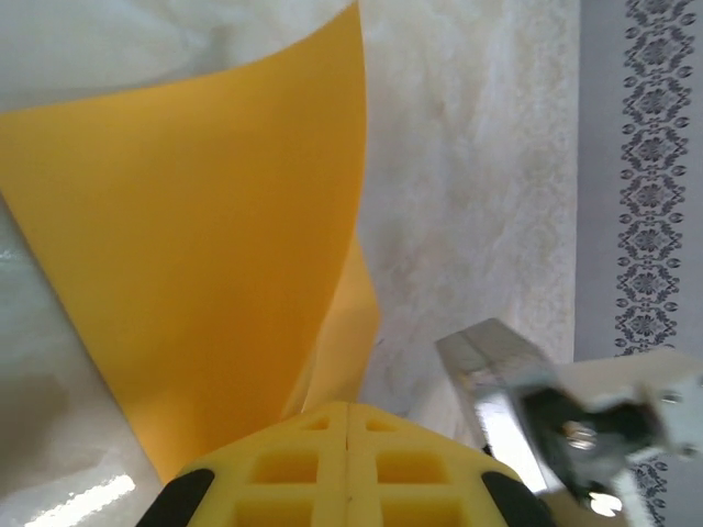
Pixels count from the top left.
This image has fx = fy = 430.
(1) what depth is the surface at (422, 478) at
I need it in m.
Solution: About 0.072 meters from the camera.
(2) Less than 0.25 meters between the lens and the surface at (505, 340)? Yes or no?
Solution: Yes.
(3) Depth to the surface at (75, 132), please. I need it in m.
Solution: Around 0.088 meters.
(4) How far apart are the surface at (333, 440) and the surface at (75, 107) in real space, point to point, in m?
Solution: roughly 0.084 meters
